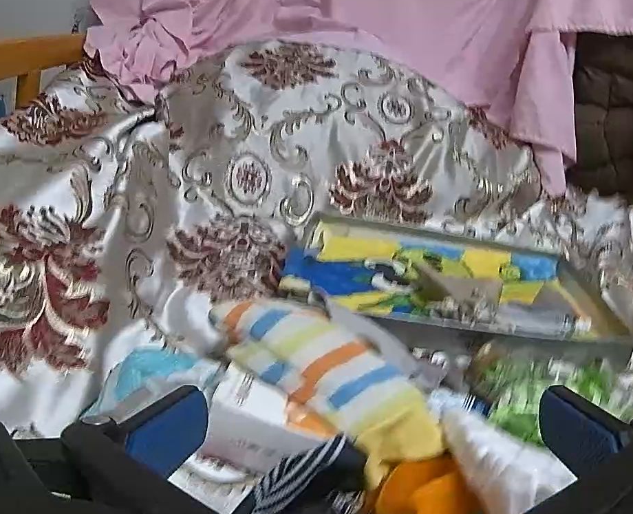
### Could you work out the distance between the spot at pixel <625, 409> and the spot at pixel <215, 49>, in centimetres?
104.3 cm

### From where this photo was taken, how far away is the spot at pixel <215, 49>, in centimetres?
106.5 cm.

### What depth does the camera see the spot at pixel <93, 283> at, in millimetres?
328 mm.

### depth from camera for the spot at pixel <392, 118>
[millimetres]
About 803 mm from the camera.

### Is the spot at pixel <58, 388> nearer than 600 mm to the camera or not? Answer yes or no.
Yes

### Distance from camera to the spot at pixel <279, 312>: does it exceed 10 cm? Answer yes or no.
Yes

